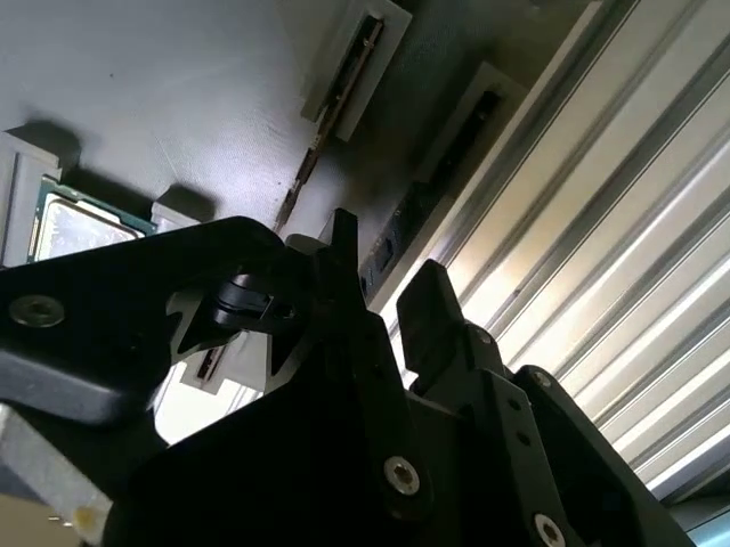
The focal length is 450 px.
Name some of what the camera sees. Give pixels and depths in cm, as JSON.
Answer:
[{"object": "ram", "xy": [456, 143], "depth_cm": 12.5}, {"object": "grey holder plate", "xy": [172, 92], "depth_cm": 13.7}]

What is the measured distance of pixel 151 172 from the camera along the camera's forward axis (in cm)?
15.0

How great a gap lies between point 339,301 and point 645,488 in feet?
0.234

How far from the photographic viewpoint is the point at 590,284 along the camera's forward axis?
7.15 inches

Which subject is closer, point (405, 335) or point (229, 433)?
point (229, 433)

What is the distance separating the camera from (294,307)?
103mm

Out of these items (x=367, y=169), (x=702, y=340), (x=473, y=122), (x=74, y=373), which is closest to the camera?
(x=74, y=373)

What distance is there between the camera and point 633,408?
21.6 centimetres

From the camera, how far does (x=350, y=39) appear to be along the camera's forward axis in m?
0.114

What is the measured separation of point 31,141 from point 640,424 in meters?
0.279

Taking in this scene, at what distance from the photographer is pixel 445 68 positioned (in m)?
0.136

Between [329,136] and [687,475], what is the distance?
26.0 centimetres

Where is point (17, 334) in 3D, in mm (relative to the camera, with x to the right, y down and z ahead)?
(-47, 8, 61)

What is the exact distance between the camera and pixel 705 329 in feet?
0.633

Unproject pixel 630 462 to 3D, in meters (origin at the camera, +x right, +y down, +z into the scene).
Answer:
(0.140, 0.100, 0.236)

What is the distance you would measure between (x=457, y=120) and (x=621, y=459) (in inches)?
3.55

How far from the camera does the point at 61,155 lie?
0.139 meters

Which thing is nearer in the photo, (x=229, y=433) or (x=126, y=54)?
(x=229, y=433)
